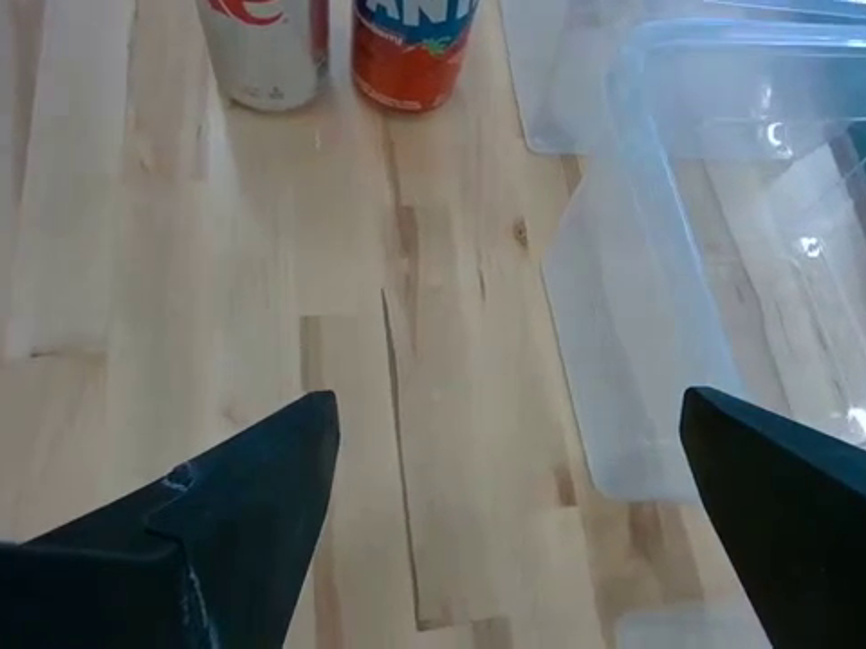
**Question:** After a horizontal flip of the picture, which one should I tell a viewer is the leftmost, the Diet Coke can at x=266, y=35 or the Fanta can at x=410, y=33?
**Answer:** The Fanta can.

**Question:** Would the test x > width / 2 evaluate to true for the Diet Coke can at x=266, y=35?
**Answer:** No.

